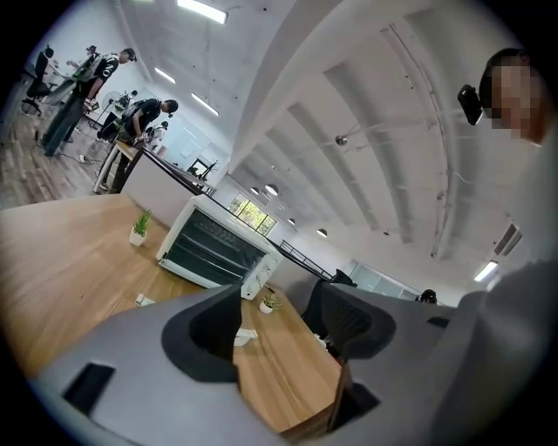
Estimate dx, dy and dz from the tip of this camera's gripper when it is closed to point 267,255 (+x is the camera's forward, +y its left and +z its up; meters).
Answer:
(0.408, 0.068, -0.086)

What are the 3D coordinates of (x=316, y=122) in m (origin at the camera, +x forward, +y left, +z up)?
(2.573, -0.780, 2.287)

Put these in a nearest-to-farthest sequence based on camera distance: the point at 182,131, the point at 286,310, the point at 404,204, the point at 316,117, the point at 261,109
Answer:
1. the point at 286,310
2. the point at 261,109
3. the point at 316,117
4. the point at 404,204
5. the point at 182,131

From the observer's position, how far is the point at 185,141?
11.028 ft

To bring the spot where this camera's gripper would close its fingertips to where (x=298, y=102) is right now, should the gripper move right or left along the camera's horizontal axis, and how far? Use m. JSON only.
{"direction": "right", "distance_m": 0.353}

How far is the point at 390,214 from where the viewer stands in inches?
137.30

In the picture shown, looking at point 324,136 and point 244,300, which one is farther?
point 324,136

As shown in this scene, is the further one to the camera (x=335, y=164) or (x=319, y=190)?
(x=319, y=190)

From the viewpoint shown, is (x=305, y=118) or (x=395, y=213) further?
(x=395, y=213)

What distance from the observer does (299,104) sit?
234.3 centimetres

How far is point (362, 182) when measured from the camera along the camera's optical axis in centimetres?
326.1

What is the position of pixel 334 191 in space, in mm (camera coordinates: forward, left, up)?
(4442, -1852, 1070)

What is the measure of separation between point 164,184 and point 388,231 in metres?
5.92

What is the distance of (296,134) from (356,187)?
2330mm

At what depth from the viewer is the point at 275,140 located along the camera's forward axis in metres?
3.81

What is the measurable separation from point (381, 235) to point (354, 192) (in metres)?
2.45

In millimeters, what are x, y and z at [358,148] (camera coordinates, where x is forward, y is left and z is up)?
(2429, -1671, 1593)

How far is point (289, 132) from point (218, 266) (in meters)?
3.88

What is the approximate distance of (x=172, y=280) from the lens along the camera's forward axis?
33.0cm

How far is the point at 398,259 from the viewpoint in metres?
3.94

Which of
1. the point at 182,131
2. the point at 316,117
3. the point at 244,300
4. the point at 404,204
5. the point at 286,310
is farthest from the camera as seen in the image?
the point at 182,131

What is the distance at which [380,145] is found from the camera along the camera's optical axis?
6.663 feet

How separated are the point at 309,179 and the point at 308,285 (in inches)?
163.66

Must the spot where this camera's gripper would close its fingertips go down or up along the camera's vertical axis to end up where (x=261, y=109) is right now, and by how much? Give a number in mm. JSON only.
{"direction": "up", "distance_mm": 1455}

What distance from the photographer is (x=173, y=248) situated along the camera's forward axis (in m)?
0.37

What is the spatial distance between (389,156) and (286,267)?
9.677ft

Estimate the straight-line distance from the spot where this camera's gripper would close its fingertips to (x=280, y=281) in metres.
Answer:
0.95
